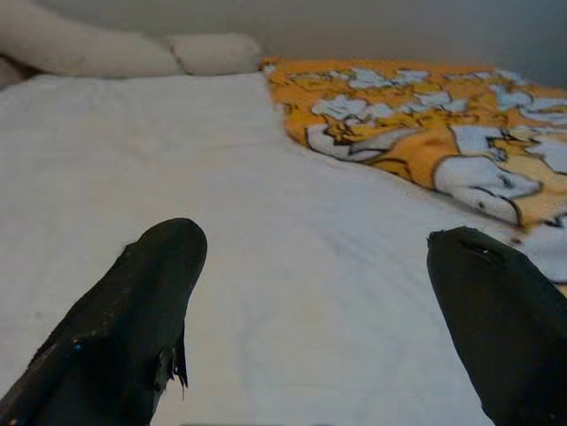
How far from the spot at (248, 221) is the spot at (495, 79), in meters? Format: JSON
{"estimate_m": 0.998}
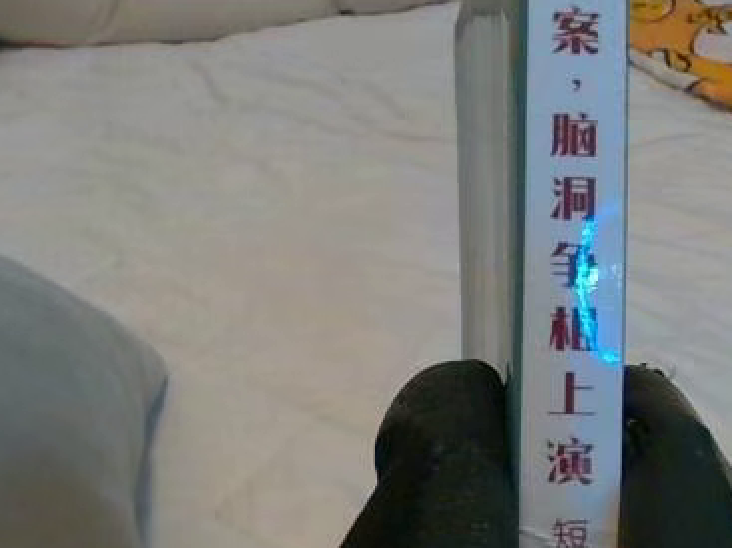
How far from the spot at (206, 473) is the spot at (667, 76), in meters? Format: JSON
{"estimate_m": 0.680}
